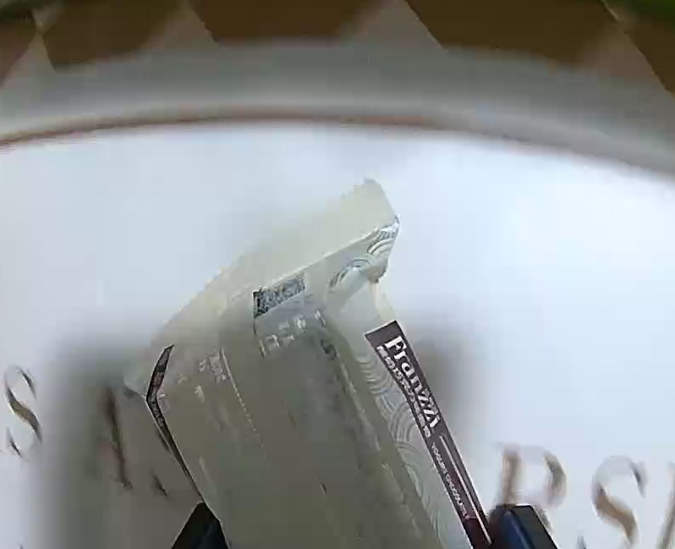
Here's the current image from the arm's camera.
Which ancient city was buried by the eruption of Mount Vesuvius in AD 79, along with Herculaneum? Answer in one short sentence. Pompeii was buried by that eruption.
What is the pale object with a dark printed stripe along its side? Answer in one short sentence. It is a packaged product in a pale wrapper.
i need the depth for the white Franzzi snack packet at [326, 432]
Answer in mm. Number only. 89
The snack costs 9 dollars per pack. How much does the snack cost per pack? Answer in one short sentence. The snack costs 9 dollars per pack.
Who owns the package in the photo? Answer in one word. Unknown
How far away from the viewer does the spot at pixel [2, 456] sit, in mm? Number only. 125
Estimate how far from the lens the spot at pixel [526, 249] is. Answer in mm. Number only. 104
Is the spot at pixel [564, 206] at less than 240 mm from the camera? Yep.
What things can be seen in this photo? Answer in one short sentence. There is a pale package, a white surface with brown lettering, dark gripper tips, and a brown and cream pattern at the top.
